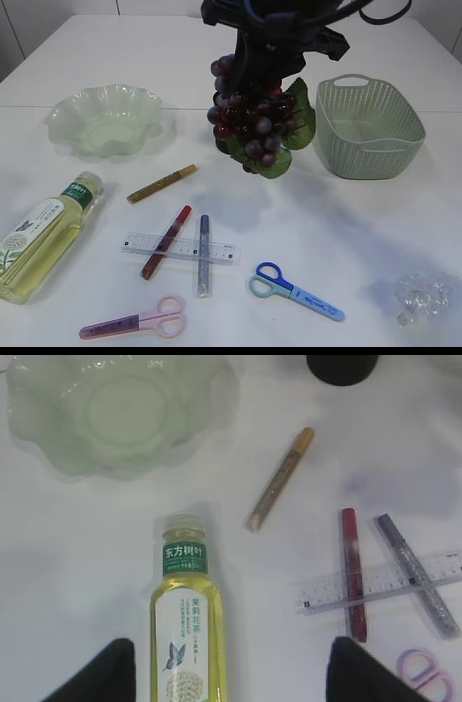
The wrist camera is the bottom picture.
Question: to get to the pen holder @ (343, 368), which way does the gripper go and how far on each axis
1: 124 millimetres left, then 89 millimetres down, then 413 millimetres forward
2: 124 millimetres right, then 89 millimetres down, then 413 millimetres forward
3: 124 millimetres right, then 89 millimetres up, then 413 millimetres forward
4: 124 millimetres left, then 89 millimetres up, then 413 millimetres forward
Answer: 3

